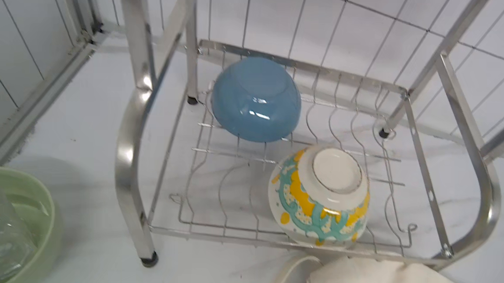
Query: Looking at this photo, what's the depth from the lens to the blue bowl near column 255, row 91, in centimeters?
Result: 32.2 cm
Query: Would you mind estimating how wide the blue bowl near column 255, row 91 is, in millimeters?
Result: 101 mm
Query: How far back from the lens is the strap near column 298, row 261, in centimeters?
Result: 32.3 cm
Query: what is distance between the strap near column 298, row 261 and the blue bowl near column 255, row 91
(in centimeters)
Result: 18.0 cm
